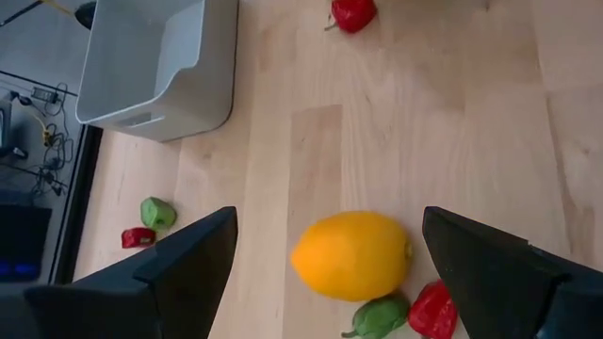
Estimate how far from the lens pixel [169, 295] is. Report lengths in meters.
Approximately 0.063 meters.
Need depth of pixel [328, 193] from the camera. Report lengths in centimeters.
Approximately 24.8 centimeters.
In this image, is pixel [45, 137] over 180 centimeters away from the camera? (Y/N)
Y.
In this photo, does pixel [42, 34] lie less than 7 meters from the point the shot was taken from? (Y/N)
Y.
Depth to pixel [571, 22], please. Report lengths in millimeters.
Approximately 200 millimeters.
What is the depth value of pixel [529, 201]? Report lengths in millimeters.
Approximately 187 millimeters.
